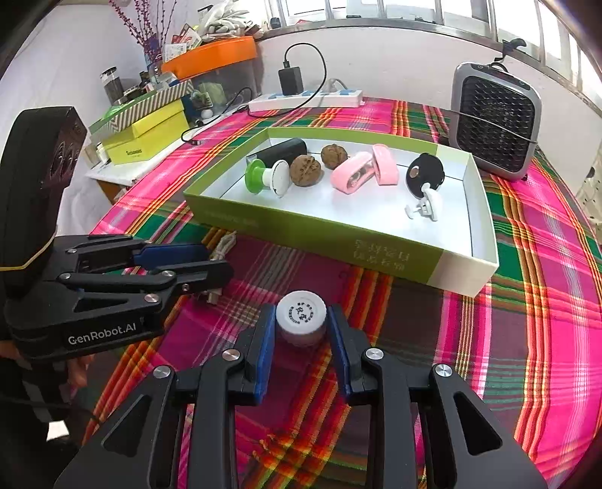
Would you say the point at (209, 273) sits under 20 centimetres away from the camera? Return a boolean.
true
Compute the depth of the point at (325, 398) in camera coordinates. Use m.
0.102 metres
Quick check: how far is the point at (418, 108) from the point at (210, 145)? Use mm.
423 millimetres
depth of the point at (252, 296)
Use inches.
5.9 inches
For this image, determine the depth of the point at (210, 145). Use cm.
34.9 centimetres
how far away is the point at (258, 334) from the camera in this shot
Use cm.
9.2 centimetres
